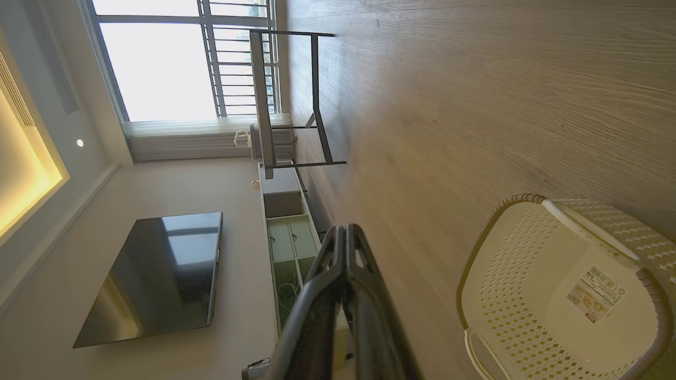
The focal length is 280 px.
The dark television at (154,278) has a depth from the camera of 1.8 meters.
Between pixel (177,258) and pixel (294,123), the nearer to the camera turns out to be pixel (177,258).
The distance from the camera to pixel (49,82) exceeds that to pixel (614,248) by 2.2 meters.
